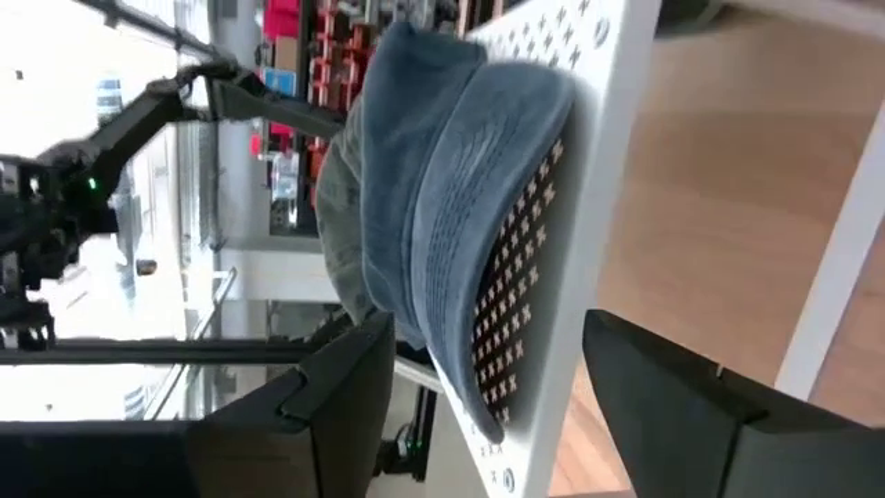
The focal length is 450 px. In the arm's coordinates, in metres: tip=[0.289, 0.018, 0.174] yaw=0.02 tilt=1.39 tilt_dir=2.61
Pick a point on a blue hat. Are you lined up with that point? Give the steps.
Blue hat: at (443, 208)
Where the gripper would land, going straight down: right of the image
Gap right in the image ≈ -0.047 m
Gap up in the image ≈ 0.043 m
Image right, in the arm's axes = (cos(yaw), sin(yaw)) = (cos(0.02), sin(0.02)) = (1.000, 0.020)
Image up, in the arm's axes = (-sin(yaw), cos(yaw)) = (-0.020, 1.000)
Move = gap right × image right + gap up × image up = -0.047 × (1.000, 0.020) + 0.043 × (-0.020, 1.000) = (-0.048, 0.042) m
Goal = tip + move = (0.289, 0.018) + (-0.048, 0.042) = (0.241, 0.060) m
Length of the move = √((-0.048)² + 0.042²) = 0.064 m
Lined up (within 0.02 m)? 0.064 ≥ 0.02, so no
